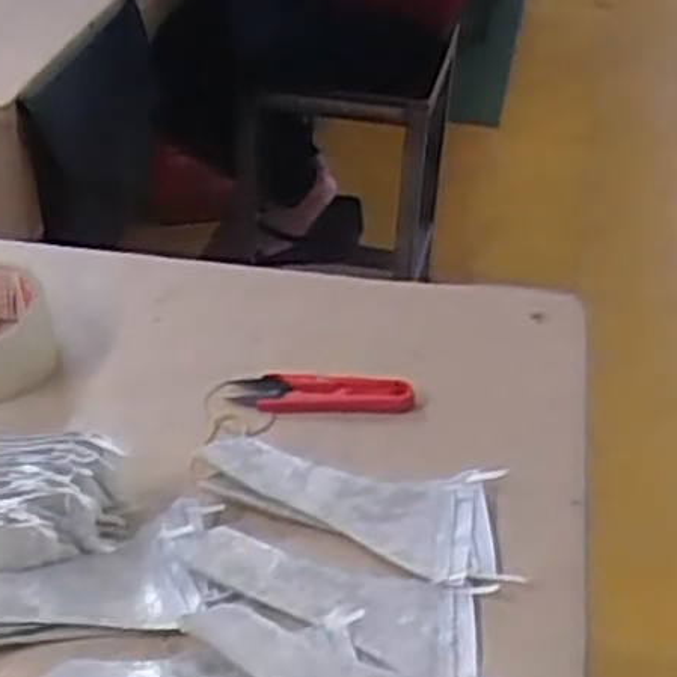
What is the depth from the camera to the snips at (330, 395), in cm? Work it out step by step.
Opposite edges: (226, 393), (416, 393)
Actual size across the line of sight ~ 11.9 cm
Size in the image = 416 - 226 = 190 px
Focal length ~ 1070 px
Depth = focal length * actual size / size in the image = 1070 * 11.9 / 190 = 67.0 cm
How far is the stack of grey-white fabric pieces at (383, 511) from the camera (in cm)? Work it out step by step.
Opposite edges: (203, 450), (524, 580)
Actual size across the line of sight ~ 19.7 cm
Size in the image = sqrt((524 - 203)**2 + (580 - 450)**2) = 346 px
Depth = focal length * actual size / size in the image = 1070 * 19.7 / 346 = 60.9 cm
